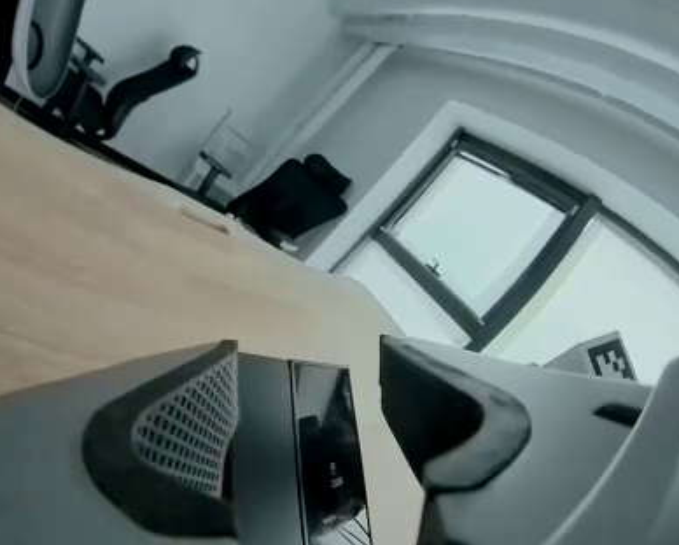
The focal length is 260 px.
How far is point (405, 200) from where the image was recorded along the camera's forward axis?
1.697 metres

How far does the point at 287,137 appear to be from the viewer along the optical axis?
66.26 inches

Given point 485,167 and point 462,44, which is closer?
point 462,44

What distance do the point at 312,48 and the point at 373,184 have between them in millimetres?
1269

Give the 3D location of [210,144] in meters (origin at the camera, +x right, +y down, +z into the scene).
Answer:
(-0.947, -0.924, 1.646)

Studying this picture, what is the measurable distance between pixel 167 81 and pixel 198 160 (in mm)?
619

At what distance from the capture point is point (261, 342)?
33.5 centimetres

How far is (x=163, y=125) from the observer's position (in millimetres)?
1410

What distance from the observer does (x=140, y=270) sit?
9.67 inches

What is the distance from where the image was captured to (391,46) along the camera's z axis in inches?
56.79

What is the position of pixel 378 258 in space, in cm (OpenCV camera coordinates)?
(25.5, -8.7, 172.9)

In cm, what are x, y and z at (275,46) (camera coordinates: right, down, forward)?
(-42.9, -162.9, 143.9)

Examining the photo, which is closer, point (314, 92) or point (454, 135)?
point (454, 135)

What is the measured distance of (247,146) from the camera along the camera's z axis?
70.75 inches

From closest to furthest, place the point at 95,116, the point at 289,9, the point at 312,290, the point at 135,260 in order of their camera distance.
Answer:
the point at 135,260 < the point at 312,290 < the point at 95,116 < the point at 289,9

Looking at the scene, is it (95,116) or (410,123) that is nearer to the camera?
(95,116)

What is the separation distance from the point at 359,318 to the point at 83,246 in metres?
0.603

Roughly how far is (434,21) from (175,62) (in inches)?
62.29

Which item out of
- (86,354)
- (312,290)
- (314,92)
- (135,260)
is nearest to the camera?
(86,354)

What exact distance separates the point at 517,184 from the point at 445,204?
439mm

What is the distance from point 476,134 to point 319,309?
1604 millimetres

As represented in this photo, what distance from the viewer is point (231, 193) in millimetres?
1832

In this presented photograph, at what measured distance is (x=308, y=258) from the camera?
164.4 cm
